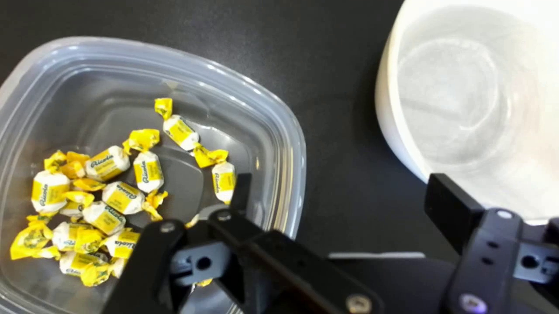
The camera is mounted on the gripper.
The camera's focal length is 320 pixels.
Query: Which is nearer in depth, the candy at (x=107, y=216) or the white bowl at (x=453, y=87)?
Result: The candy is closer to the camera.
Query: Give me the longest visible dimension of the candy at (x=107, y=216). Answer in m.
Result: I'd guess 0.03 metres.
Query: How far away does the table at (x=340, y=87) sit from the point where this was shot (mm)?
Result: The depth is 247 millimetres.
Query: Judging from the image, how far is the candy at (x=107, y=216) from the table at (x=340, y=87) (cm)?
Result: Somewhere around 19 centimetres.
